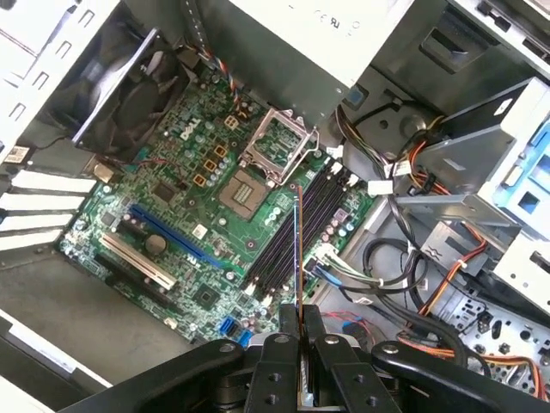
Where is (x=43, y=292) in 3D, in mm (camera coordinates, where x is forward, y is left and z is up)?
(280, 194, -69)

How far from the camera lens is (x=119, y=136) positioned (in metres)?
0.257

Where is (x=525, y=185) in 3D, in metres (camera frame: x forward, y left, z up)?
(0.209, -0.155, 0.015)

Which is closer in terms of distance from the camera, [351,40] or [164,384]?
[164,384]

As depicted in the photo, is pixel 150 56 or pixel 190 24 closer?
pixel 150 56

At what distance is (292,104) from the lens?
31.4 centimetres

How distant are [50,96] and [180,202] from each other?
171 mm

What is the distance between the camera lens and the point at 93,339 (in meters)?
0.269

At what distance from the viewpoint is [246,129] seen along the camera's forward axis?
35.3 centimetres

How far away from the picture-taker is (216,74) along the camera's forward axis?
1.157ft

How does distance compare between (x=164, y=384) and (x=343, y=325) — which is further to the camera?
(x=343, y=325)

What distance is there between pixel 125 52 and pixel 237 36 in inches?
3.35

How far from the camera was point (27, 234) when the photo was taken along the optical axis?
0.293 metres

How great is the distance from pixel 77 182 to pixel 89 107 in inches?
5.07

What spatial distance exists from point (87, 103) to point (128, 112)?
0.117ft

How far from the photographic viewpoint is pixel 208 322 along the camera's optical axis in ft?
1.167

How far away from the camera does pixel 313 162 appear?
35.6 centimetres

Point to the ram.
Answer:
(296, 257)
